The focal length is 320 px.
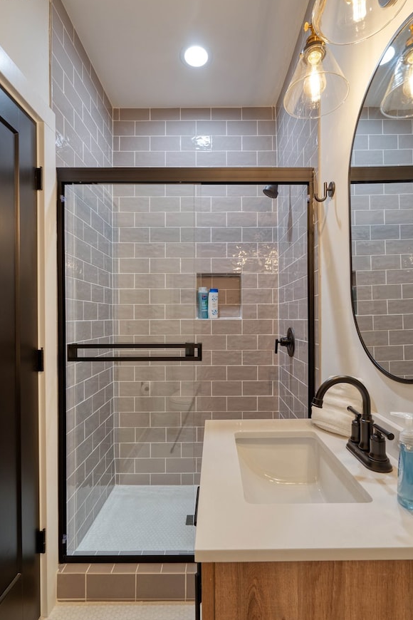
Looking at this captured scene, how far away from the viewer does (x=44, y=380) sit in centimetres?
144

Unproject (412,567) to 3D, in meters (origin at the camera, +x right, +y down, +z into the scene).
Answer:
(0.40, 0.50, 0.59)

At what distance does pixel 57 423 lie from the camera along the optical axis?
4.97ft

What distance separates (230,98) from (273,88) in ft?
1.03

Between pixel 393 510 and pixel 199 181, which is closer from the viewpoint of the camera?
pixel 393 510

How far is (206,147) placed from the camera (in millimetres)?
2496

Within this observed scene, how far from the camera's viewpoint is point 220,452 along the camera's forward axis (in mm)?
1038

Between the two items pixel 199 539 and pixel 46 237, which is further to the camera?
pixel 46 237

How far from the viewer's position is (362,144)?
3.59 feet

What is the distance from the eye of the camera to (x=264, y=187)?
2.38 meters

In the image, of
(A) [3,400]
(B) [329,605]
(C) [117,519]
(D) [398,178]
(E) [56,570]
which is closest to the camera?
(B) [329,605]

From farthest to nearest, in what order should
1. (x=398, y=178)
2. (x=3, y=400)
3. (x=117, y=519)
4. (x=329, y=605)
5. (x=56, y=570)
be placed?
(x=117, y=519), (x=56, y=570), (x=3, y=400), (x=398, y=178), (x=329, y=605)

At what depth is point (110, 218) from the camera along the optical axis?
176 centimetres

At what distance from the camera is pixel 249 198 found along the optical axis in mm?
2425

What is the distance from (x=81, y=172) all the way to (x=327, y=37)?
118cm

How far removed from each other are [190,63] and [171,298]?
5.05 ft

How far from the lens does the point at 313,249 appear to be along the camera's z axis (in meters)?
1.61

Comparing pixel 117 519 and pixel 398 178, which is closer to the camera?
pixel 398 178

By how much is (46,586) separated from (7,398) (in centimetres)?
89

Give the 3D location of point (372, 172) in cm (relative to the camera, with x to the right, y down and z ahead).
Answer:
(54, -44, 103)

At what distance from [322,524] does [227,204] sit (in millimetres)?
2162

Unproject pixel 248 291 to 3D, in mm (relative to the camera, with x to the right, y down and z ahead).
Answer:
(319, -139, 2420)

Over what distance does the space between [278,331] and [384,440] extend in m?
1.48
